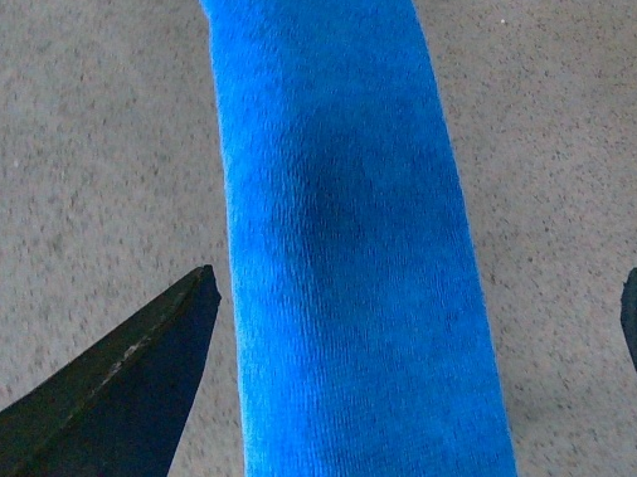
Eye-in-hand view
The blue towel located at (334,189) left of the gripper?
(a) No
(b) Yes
(b) Yes
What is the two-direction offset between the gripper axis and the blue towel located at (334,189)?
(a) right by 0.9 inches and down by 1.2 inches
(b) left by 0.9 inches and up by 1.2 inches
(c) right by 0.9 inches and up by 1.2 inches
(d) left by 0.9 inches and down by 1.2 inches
(d) left by 0.9 inches and down by 1.2 inches
